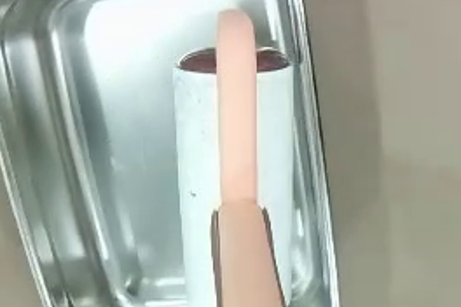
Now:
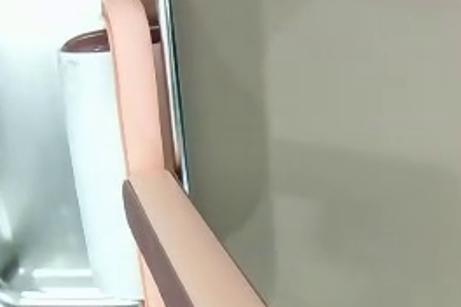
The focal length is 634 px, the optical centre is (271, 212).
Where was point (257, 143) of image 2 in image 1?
[371, 142]
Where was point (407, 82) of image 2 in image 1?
out of view
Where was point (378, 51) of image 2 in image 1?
out of view
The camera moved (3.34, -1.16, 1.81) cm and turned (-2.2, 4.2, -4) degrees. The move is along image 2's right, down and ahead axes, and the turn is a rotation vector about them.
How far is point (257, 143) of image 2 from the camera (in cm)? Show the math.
Same point in image 1: (371, 142)
Lens distortion: small
Corrected for the turn = (371, 142) rotated by (2.2, -4.2, 4) degrees = (330, 124)
Disparity in x = 330 - 257 = 73 px
Pixels from centre = 330 - 271 = 59 px
Depth = (focal length * move right - pixels from centre * move ahead) / disparity = (634 * 3.34 - 59 * 1.81) / 73 = (2117.56 - 106.79) / 73 = 2010.77 / 73 = 27.5 cm
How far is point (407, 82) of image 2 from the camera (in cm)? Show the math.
Same point in image 1: out of view, so can't triangulate
Depth: about 26.0 cm
